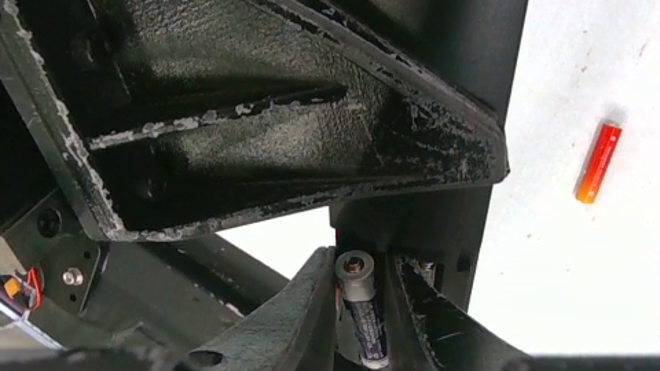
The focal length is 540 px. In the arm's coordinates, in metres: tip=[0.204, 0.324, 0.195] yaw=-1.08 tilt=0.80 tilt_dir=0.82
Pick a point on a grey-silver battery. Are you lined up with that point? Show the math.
Grey-silver battery: pixel (355, 267)
Spot straight below the gripper: (358, 259)
Error right in the picture ≈ 0.003 m
Error up in the picture ≈ 0.001 m
Picture right, in the arm's axes = (cos(yaw), sin(yaw)) = (cos(-1.08), sin(-1.08)) = (0.471, -0.882)
Picture up, in the arm's axes = (-sin(yaw), cos(yaw)) = (0.882, 0.471)
Move = error right × picture right + error up × picture up = 0.003 × (0.471, -0.882) + 0.001 × (0.882, 0.471) = (0.002, -0.002) m
Target = tip + move = (0.204, 0.324) + (0.002, -0.002) = (0.206, 0.322) m
Distance to move = √(0.002² + (-0.002)²) = 0.003 m
Lined up (within 0.02 m)? 0.003 < 0.02, so yes
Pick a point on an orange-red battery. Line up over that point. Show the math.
Orange-red battery: pixel (609, 133)
Spot straight below the gripper: (358, 259)
Error right in the picture ≈ 0.080 m
Error up in the picture ≈ 0.030 m
Picture right, in the arm's axes = (cos(yaw), sin(yaw)) = (cos(-1.08), sin(-1.08)) = (0.471, -0.882)
Picture up, in the arm's axes = (-sin(yaw), cos(yaw)) = (0.882, 0.471)
Move = error right × picture right + error up × picture up = 0.080 × (0.471, -0.882) + 0.030 × (0.882, 0.471) = (0.064, -0.056) m
Target = tip + move = (0.204, 0.324) + (0.064, -0.056) = (0.268, 0.268) m
Distance to move = √(0.064² + (-0.056)²) = 0.085 m
Lined up already (within 0.02 m)? 0.085 ≥ 0.02, so no
